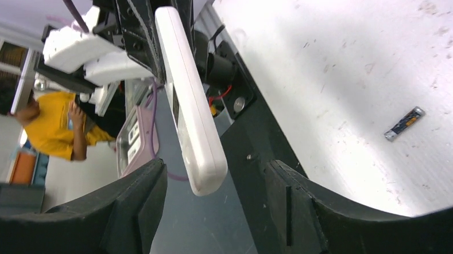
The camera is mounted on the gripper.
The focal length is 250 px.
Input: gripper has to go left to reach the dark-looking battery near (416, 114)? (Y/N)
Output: N
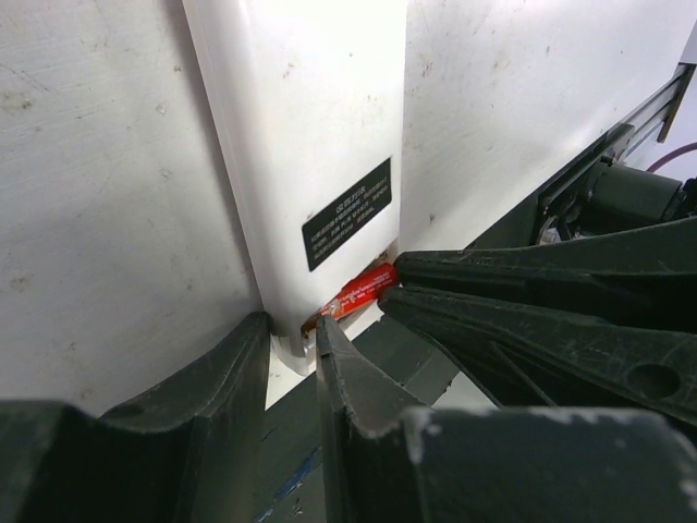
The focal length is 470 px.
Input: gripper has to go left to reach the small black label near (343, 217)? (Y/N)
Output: N
